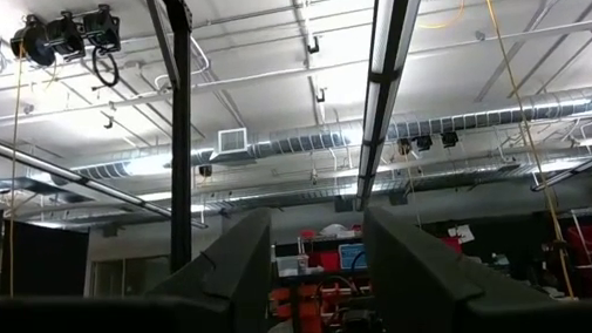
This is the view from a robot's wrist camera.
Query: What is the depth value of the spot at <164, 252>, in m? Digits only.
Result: 5.080
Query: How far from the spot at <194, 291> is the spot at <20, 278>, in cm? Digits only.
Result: 300.2
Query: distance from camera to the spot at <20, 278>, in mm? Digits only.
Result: 2378
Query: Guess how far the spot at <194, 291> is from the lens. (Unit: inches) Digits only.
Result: 2.4
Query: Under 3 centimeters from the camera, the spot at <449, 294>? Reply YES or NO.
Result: NO.
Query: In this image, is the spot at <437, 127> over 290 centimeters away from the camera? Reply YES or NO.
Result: YES.
